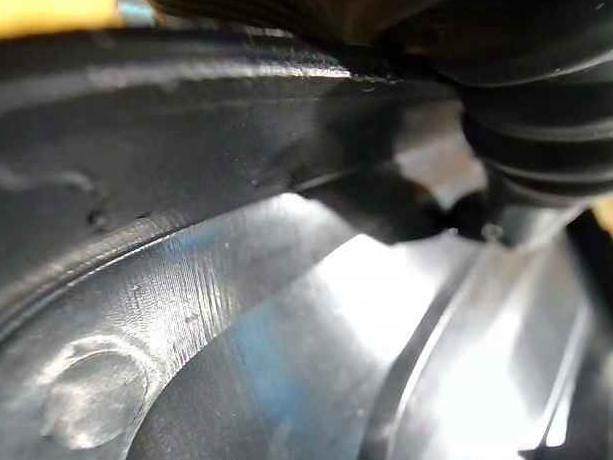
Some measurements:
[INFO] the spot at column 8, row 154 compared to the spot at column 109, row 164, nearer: the spot at column 8, row 154
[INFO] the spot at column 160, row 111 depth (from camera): 8.1 centimeters
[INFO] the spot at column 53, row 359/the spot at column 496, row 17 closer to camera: the spot at column 496, row 17
